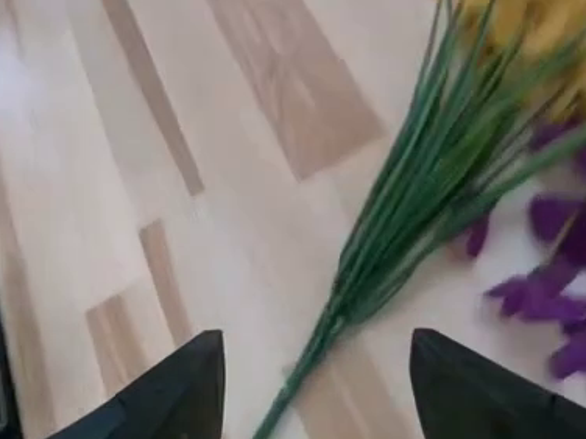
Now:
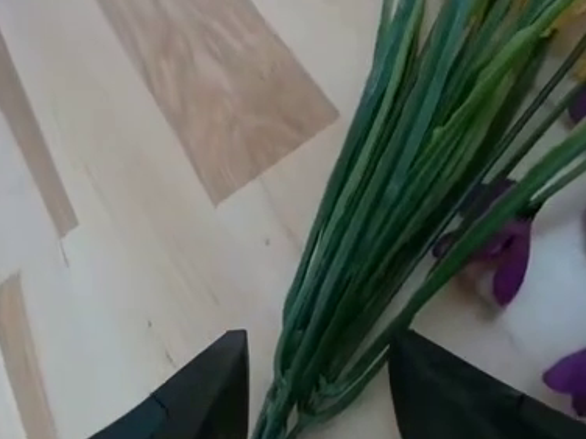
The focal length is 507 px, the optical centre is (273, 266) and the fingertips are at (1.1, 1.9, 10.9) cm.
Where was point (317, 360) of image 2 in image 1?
[356, 289]
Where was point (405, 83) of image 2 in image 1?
[427, 128]
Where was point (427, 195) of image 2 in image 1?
[433, 191]
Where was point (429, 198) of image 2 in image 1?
[434, 193]
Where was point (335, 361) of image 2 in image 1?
[367, 290]
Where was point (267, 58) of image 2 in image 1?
[339, 88]
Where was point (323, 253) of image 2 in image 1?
[368, 222]
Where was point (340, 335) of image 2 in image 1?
[372, 275]
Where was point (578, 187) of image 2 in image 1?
[521, 192]
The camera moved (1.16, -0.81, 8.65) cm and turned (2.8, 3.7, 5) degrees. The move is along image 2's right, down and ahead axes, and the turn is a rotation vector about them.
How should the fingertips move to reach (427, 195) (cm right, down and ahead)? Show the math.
In image 1: (433, 191)
Lens distortion: small
With the camera's turn undone = (433, 191) rotated by (-2.8, -3.7, -5) degrees = (391, 205)
Disparity in x = 391 − 427 = -36 px
Pixels from centre = 391 − 273 = 118 px
Depth = (focal length × move right − pixels from centre × move ahead) ÷ disparity = (507 × 1.16 − 118 × 8.65) ÷ (-36) = (588.12 − 1020.7) ÷ (-36) = -432.58 ÷ (-36) = 12.0 cm
Right of the camera = (x − centre x) × depth ÷ focal length = (427 − 273) × 12.0 ÷ 507 = 3.6 cm
Down from the camera = (y − centre y) × depth ÷ focal length = (195 − 266) × 12.0 ÷ 507 = -1.7 cm
Offset = (right, down, depth) − fingertips = (3.6, -1.7, 12.0) − (1.1, 1.9, 10.9) = (2.5, -3.6, 1.1) cm
If I closed now, would that point be between the fingertips? no
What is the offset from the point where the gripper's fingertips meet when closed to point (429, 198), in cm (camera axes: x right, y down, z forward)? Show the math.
In image 1: (434, 193)
Lens distortion: small
With the camera's turn undone = (434, 193) rotated by (-2.8, -3.7, -5) degrees = (392, 207)
Disparity in x = 392 − 429 = -37 px
Pixels from centre = 392 − 273 = 119 px
Depth = (focal length × move right − pixels from centre × move ahead) ÷ disparity = (507 × 1.16 − 119 × 8.65) ÷ (-37) = (588.12 − 1029.35) ÷ (-37) = -441.23 ÷ (-37) = 11.9 cm
Right of the camera = (x − centre x) × depth ÷ focal length = (429 − 273) × 11.9 ÷ 507 = 3.7 cm
Down from the camera = (y − centre y) × depth ÷ focal length = (198 − 266) × 11.9 ÷ 507 = -1.6 cm
Offset = (right, down, depth) − fingertips = (3.7, -1.6, 11.9) − (1.1, 1.9, 10.9) = (2.6, -3.5, 1.0) cm
If I closed now, would that point be between the fingertips? no
